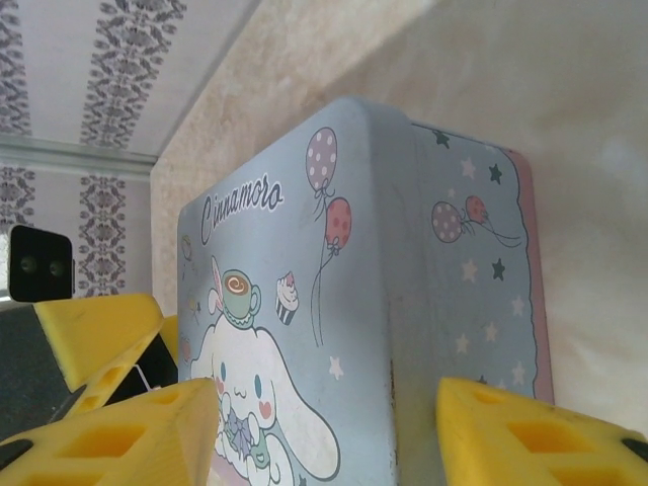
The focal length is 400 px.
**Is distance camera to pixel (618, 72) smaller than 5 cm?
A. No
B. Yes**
A

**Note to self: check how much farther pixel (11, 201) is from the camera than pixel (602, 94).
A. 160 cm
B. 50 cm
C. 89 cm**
B

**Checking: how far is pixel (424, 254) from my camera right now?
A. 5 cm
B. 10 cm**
B

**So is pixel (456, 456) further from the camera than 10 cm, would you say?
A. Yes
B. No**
B

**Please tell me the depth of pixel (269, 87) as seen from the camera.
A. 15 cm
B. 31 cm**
B

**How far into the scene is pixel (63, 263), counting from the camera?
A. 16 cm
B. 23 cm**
B

